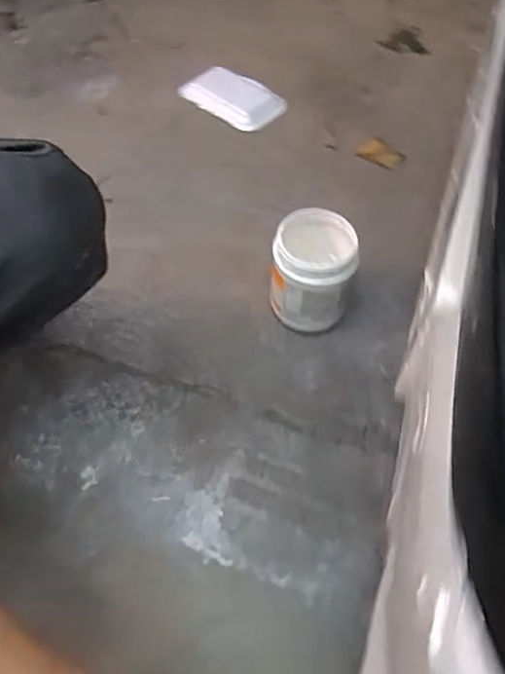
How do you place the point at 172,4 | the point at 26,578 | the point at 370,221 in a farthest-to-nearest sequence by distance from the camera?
the point at 172,4
the point at 370,221
the point at 26,578

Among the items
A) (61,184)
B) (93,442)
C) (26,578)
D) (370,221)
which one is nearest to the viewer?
(61,184)

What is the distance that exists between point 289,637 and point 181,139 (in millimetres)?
706

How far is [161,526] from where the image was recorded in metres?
0.66

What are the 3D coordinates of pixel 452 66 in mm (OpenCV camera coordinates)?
(355, -477, 989)

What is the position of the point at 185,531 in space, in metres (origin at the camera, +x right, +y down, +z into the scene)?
(-0.069, 0.195, 0.657)

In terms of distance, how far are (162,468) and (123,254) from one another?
308mm

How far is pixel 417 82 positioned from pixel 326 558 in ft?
2.58

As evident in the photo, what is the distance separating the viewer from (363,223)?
83.6 centimetres

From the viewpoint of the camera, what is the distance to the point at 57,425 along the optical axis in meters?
0.70

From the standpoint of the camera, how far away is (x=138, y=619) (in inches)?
24.17

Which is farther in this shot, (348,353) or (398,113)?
(398,113)

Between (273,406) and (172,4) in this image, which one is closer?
(273,406)

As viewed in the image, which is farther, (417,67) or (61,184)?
(417,67)

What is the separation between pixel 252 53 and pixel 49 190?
32.45 inches

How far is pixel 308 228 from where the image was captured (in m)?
0.74

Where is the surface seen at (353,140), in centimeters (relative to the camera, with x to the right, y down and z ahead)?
(16.5, -31.9, 93.1)

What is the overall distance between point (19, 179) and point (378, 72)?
2.726 feet

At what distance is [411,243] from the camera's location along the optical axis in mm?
808

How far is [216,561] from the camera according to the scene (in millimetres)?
643

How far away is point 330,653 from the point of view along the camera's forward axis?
0.60 m

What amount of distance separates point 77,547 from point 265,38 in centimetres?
94.7

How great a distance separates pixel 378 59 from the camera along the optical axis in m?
1.06
